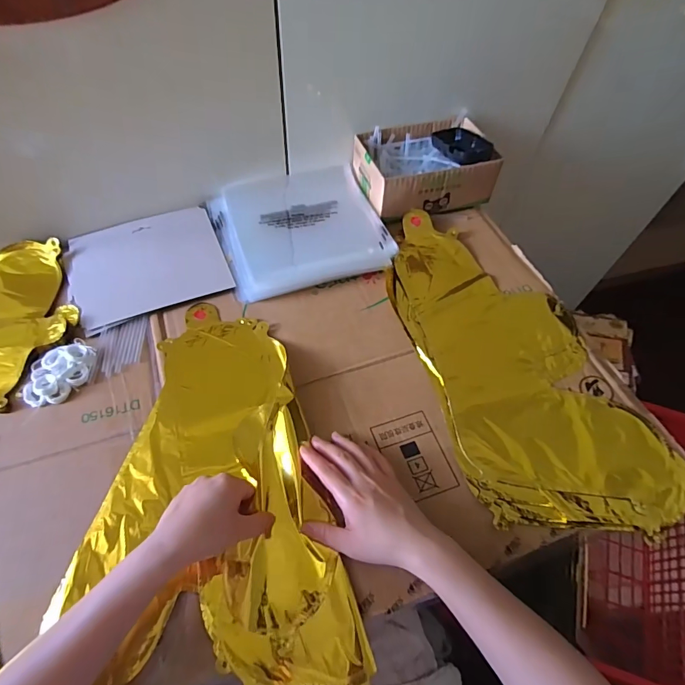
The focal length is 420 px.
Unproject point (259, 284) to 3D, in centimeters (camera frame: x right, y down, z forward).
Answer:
(-11.0, -7.3, 55.3)

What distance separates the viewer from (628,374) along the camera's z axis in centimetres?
95.3

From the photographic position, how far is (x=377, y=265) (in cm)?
58.7

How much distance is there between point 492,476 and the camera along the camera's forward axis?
0.447 metres

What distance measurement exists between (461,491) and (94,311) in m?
0.497

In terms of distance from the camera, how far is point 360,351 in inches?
20.74

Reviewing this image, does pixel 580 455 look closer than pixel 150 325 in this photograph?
Yes

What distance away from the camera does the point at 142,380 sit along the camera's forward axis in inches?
19.21

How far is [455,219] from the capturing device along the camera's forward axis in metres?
0.672

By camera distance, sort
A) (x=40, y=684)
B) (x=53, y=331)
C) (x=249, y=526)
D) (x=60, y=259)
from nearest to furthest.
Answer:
1. (x=40, y=684)
2. (x=249, y=526)
3. (x=53, y=331)
4. (x=60, y=259)

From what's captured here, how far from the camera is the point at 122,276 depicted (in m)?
0.571

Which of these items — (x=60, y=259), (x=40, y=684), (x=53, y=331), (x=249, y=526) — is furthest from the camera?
(x=60, y=259)

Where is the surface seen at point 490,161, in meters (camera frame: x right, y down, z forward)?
(0.206, -0.253, 0.630)

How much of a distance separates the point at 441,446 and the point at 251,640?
10.43 inches

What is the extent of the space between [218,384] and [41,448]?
201 millimetres

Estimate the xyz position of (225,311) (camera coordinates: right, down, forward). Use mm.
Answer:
(-155, -38, 546)

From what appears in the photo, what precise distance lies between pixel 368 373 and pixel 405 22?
48.8 cm

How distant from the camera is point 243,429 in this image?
436 mm

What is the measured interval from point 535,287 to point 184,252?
0.492 meters

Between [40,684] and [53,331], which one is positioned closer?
[40,684]

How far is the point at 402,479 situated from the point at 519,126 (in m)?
0.647

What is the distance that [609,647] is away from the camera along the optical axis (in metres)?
0.723

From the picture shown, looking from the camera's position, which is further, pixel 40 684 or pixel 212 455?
pixel 212 455
